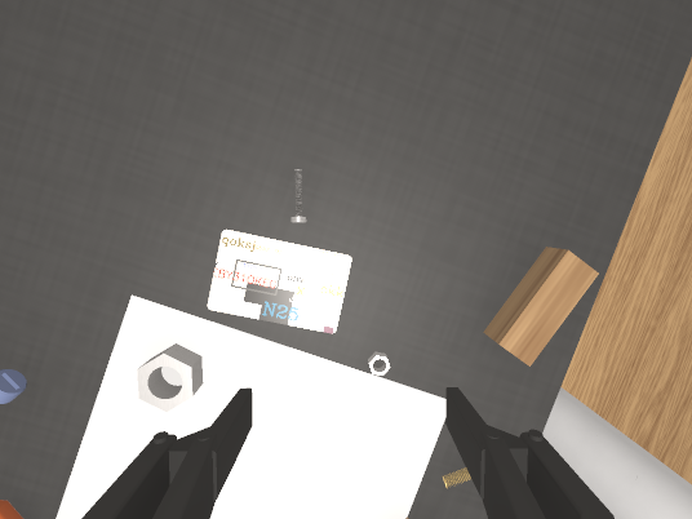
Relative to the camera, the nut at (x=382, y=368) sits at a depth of 9.4 inches.
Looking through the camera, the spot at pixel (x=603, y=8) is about 8.5 inches away.
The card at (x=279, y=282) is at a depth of 9.1 inches.
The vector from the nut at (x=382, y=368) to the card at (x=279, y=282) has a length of 3.6 inches.
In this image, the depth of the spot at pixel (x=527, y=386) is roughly 9.7 inches.
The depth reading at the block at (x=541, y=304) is 8.5 inches.
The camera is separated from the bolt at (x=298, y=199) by 8.6 inches.
